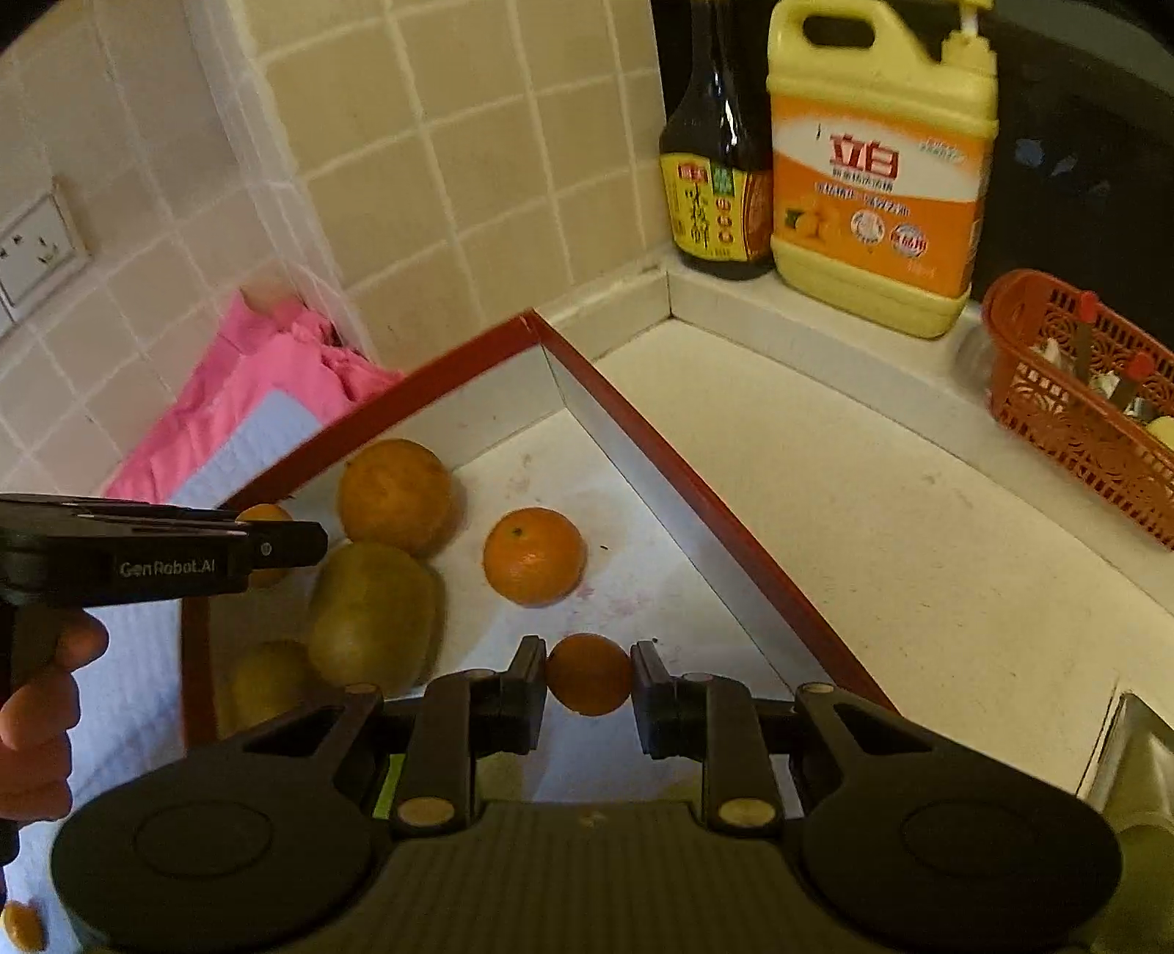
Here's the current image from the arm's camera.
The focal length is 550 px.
the small orange fruit at (536, 555)_width	0.041 meters
which farther the small orange fruit at (536, 555) vs the pink cloth at (283, 349)	The pink cloth
